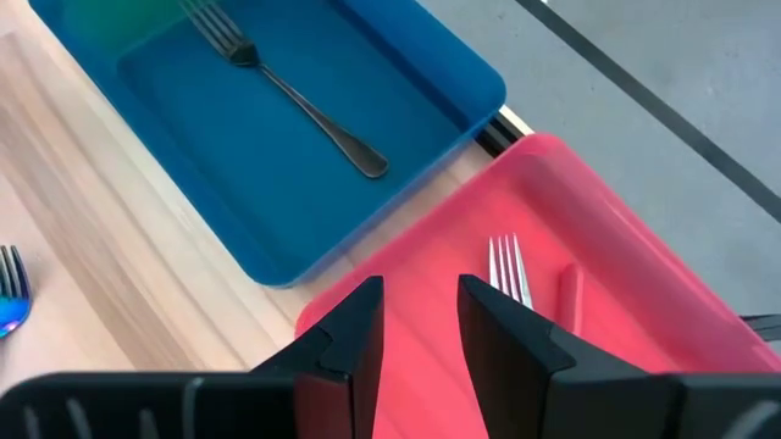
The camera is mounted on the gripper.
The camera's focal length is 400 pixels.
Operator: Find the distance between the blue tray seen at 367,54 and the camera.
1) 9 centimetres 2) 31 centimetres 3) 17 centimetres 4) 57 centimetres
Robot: 2
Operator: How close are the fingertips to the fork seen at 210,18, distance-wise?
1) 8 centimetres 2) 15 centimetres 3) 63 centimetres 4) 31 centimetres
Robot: 4
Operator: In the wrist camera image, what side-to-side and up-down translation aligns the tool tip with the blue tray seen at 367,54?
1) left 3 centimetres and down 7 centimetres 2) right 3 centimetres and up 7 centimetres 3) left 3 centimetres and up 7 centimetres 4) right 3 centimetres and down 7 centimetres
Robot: 3
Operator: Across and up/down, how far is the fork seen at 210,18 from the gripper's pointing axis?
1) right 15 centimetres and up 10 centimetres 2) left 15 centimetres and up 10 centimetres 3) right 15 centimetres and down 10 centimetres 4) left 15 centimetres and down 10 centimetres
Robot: 2
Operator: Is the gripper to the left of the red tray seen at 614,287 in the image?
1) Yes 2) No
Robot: 1
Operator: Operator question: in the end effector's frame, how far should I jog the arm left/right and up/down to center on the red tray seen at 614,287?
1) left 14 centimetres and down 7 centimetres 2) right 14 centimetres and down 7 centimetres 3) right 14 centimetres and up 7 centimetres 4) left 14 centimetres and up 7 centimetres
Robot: 2
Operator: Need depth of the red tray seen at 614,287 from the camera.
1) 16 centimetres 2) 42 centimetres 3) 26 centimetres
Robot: 3
